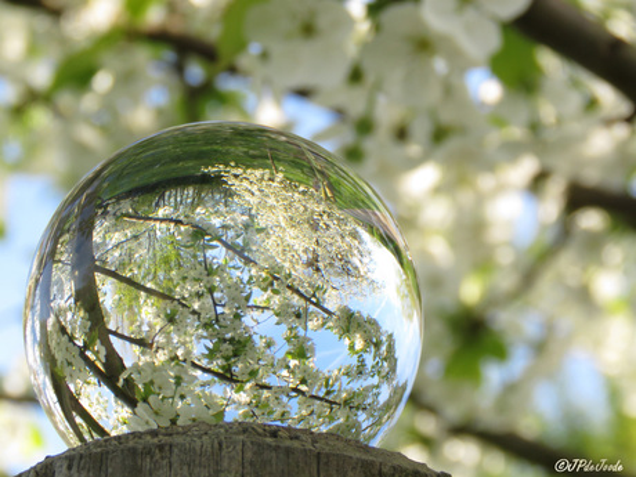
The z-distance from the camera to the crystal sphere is 22.4 centimetres.
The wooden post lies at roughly 21.3 centimetres from the camera.
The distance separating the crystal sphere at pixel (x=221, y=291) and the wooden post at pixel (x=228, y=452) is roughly 3.2 centimetres.
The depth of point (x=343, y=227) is 24.1 centimetres.
